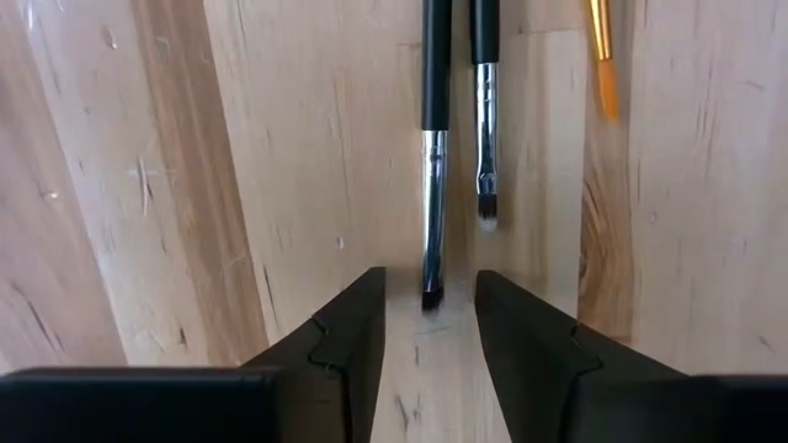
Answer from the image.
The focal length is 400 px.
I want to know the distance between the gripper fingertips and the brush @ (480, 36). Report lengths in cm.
6.5cm
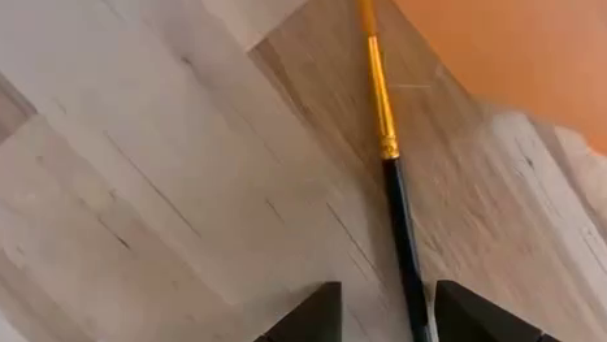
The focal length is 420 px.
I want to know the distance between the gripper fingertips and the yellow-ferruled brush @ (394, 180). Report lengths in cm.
3.1cm
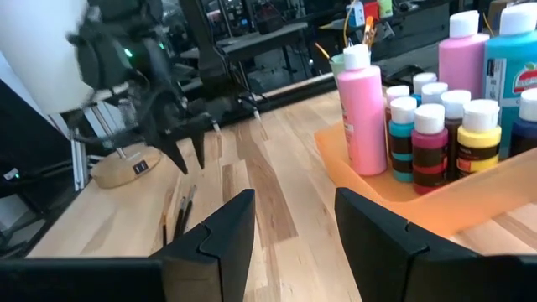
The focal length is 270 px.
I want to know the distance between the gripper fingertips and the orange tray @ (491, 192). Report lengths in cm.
22.2cm
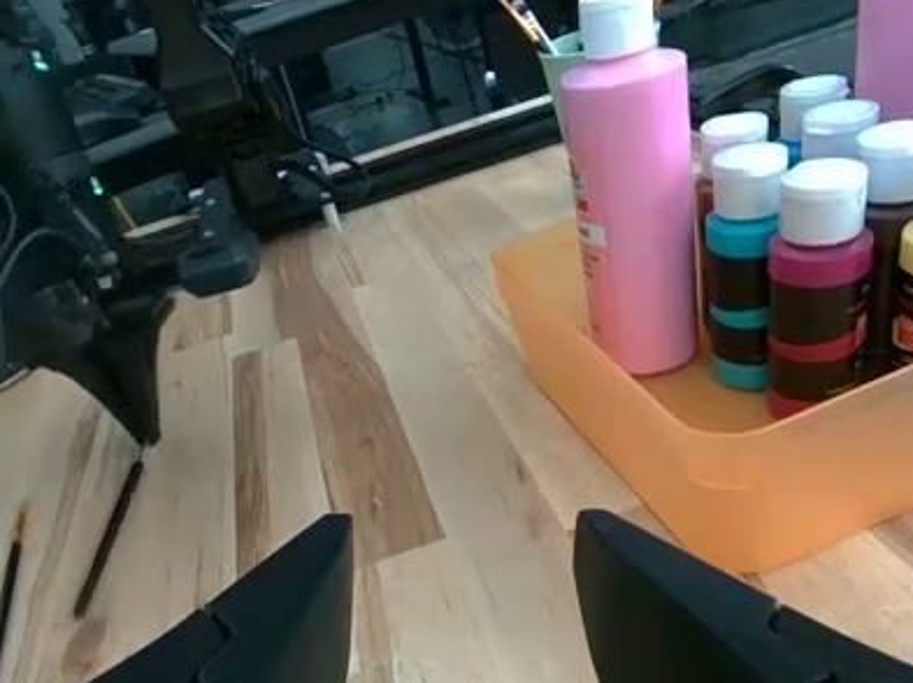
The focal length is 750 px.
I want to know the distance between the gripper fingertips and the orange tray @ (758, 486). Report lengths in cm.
14.7cm
